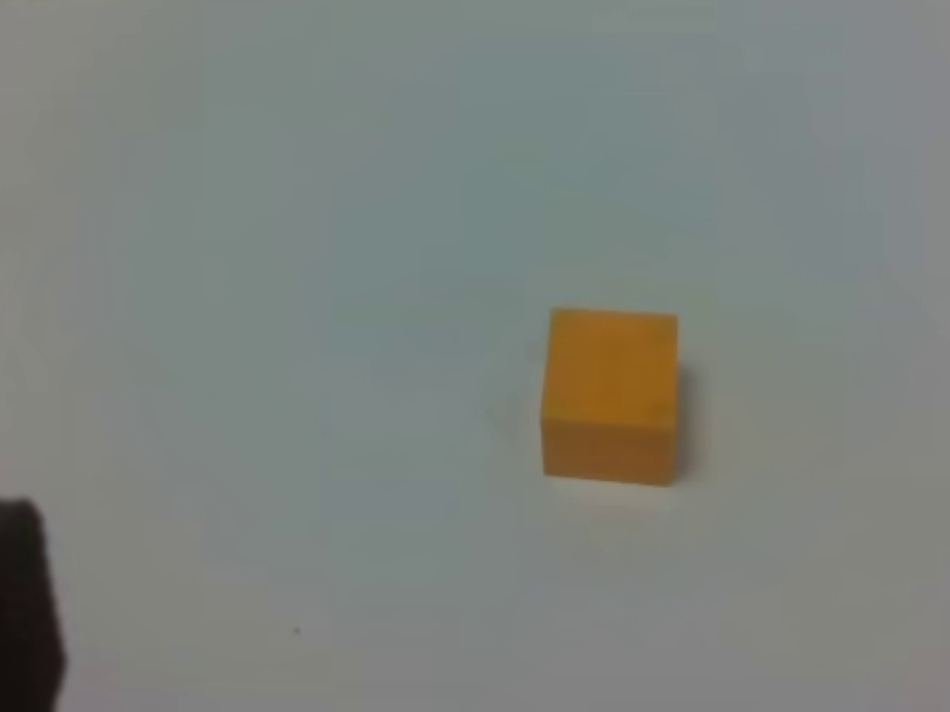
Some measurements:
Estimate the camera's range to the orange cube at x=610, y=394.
364 millimeters
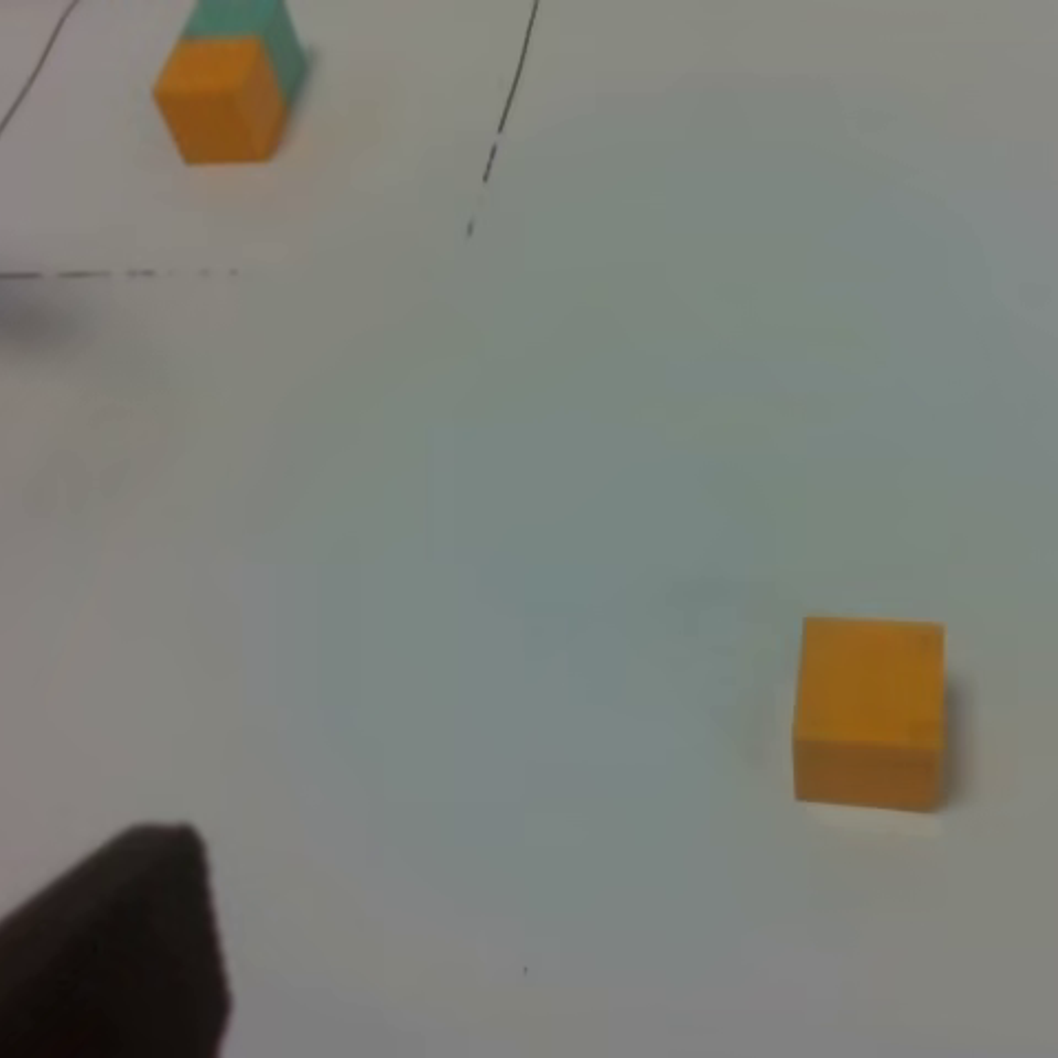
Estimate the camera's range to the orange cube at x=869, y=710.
363 millimeters
